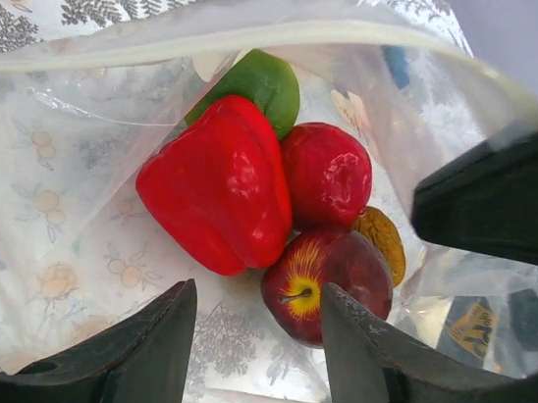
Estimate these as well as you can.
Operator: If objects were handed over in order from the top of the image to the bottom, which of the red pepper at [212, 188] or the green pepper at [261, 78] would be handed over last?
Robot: the red pepper
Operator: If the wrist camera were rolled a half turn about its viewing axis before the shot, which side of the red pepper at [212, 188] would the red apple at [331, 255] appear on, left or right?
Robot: left
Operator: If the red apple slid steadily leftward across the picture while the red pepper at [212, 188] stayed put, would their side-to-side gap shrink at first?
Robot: yes
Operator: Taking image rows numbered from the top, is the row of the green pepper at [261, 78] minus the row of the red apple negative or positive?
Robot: negative
